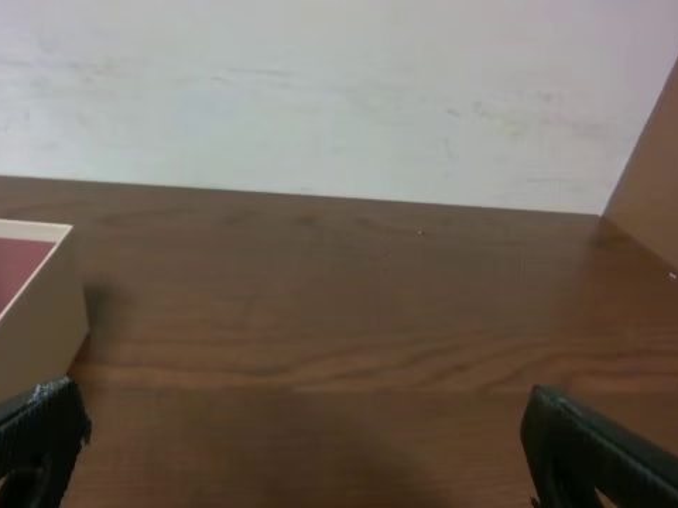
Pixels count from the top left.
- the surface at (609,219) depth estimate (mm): 676
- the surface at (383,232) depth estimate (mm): 557
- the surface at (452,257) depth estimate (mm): 529
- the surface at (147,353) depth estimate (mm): 324
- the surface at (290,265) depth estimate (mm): 458
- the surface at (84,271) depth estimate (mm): 392
